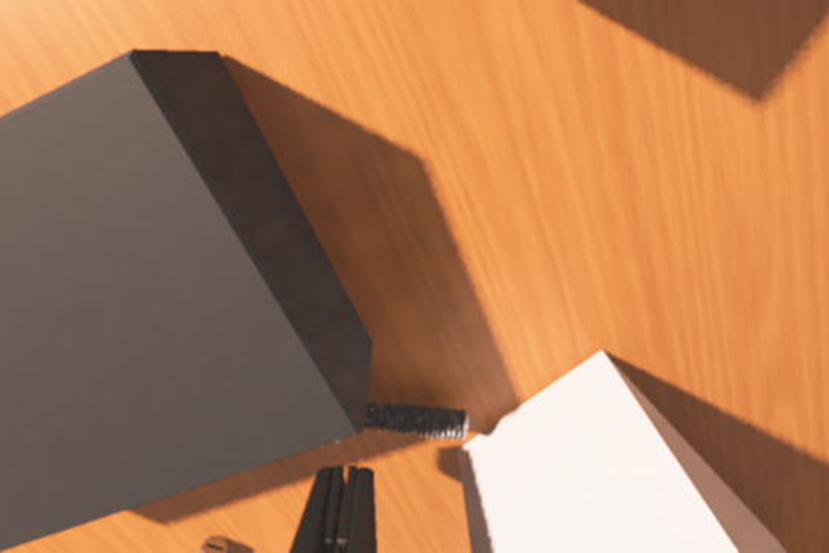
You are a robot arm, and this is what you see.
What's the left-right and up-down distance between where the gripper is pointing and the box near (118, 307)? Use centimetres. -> Left by 3.2cm and up by 5.0cm.
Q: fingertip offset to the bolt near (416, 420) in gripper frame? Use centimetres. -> Right by 1.6cm, up by 0.4cm and forward by 1.4cm.
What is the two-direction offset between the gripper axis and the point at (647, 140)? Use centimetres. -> Right by 6.2cm and up by 6.9cm.
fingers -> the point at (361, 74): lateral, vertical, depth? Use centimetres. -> Right by 0.5cm, up by 8.2cm and forward by 2.3cm.
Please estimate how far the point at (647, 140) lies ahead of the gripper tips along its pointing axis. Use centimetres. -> 2.3cm.
